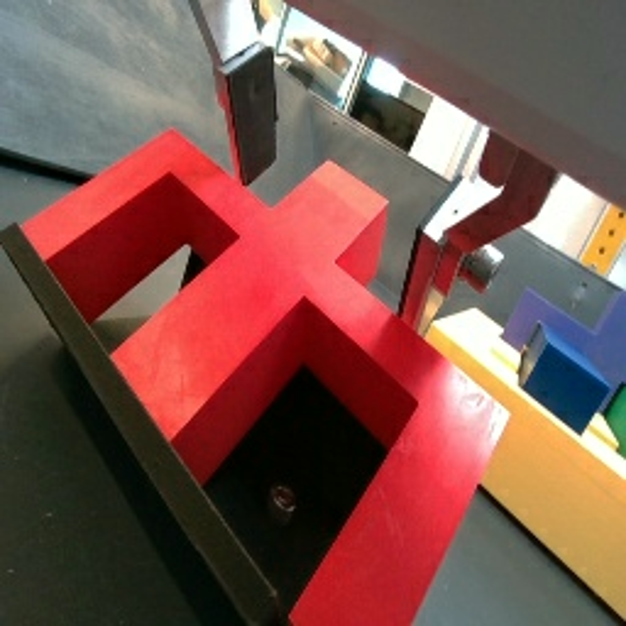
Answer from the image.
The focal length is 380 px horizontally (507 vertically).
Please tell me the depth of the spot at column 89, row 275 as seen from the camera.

approximately 0.144 m

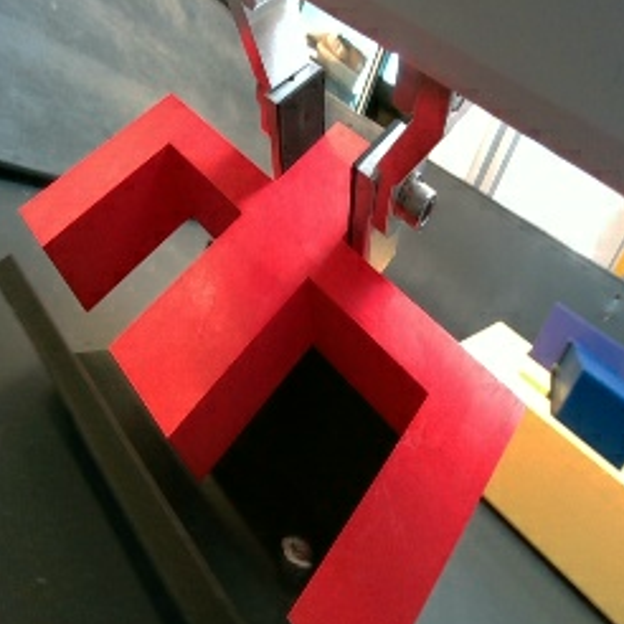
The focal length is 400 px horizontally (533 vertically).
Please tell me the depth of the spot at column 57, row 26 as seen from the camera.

approximately 0.276 m

